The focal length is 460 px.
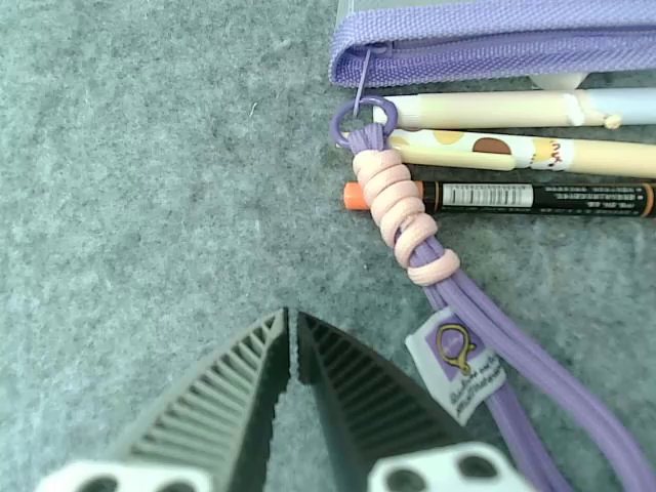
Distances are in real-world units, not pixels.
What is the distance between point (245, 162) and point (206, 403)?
97mm

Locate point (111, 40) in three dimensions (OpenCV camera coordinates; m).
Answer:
(-0.084, -0.080, 0.181)

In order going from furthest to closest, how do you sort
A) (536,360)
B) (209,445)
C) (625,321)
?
(625,321) → (536,360) → (209,445)

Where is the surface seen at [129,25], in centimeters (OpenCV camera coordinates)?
(-7.7, -8.6, 18.2)

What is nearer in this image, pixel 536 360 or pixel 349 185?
pixel 536 360

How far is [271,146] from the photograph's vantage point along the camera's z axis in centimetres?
16.7

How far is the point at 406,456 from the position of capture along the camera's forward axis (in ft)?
0.249

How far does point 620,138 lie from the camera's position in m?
0.160

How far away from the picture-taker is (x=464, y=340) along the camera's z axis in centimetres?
13.7

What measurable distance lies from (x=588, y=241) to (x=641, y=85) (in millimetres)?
63

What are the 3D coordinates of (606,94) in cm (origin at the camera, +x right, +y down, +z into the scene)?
(9.3, -5.0, 15.5)

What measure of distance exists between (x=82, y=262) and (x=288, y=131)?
0.279ft

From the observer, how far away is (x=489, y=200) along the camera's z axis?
0.487ft

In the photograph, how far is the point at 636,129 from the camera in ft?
0.526

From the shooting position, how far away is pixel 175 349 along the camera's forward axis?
5.95 inches

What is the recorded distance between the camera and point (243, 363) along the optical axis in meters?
0.105

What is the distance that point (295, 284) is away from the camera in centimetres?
15.5

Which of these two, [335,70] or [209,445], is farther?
[335,70]

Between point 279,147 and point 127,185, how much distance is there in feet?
0.183

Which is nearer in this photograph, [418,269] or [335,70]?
[418,269]

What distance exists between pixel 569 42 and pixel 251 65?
107 millimetres

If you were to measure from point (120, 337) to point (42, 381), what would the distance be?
0.092ft

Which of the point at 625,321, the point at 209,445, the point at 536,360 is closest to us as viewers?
the point at 209,445
